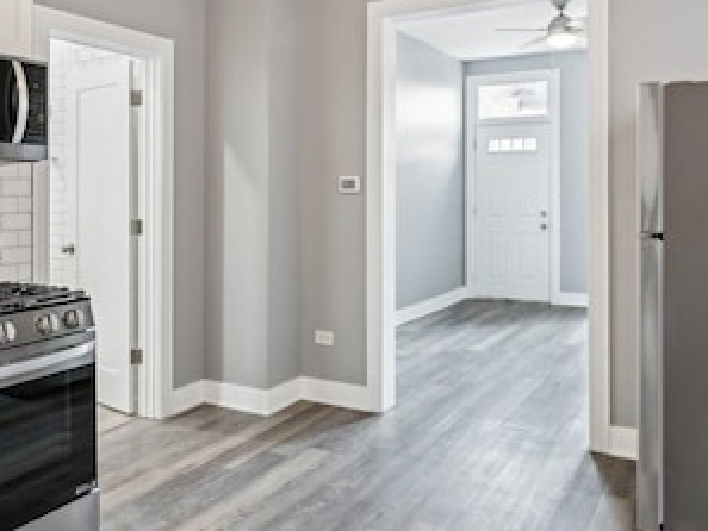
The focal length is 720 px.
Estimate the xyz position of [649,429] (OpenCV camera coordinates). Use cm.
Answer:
(111, 61, 288)

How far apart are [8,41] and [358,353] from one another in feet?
8.58

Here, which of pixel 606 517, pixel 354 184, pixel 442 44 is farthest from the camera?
pixel 442 44

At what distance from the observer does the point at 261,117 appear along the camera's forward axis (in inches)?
166

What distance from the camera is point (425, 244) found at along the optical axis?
7.69 metres

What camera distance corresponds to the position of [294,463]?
362 centimetres

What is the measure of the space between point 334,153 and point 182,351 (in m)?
1.51

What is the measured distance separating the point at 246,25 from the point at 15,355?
258 centimetres

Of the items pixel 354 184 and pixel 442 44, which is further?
pixel 442 44

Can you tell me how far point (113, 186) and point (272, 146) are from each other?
0.98m

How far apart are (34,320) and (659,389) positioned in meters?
2.29

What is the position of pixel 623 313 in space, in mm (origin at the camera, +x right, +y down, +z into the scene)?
(1308, 218, 3653)

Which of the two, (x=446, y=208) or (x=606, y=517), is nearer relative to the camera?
(x=606, y=517)

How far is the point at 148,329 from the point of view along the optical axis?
4.19 meters

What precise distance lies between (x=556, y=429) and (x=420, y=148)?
4.02 meters

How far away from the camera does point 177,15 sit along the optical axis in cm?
410

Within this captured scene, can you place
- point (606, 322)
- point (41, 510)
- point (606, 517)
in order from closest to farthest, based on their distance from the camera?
point (41, 510) < point (606, 517) < point (606, 322)

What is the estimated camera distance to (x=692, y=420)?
2798 mm

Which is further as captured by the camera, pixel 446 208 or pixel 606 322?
pixel 446 208

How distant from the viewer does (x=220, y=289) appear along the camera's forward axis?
14.5 feet

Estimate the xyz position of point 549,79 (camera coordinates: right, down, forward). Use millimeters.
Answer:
(2182, -2105, 8057)

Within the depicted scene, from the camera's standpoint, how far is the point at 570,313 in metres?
7.74

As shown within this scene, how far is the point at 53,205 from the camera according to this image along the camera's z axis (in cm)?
453
